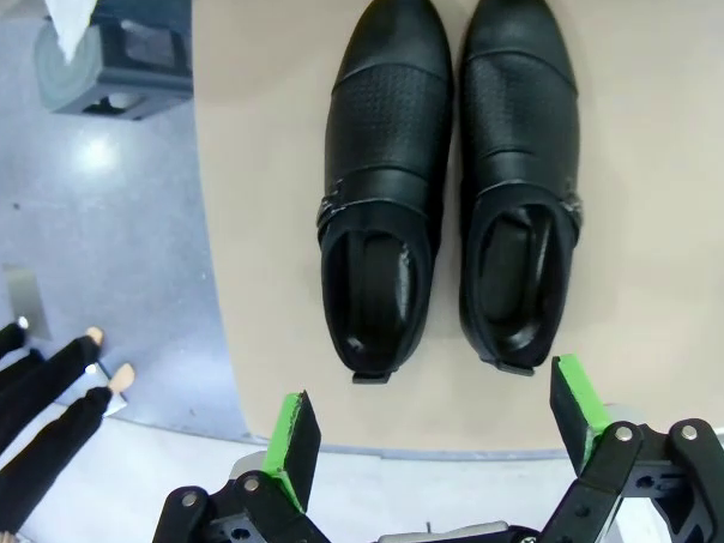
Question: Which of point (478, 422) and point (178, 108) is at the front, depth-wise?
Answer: point (478, 422)

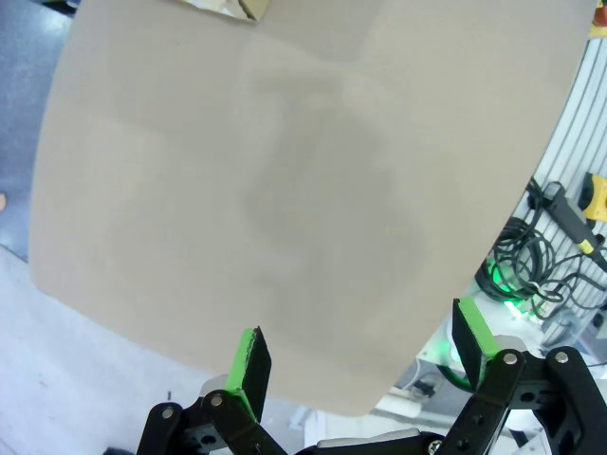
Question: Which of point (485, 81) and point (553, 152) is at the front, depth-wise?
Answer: point (485, 81)

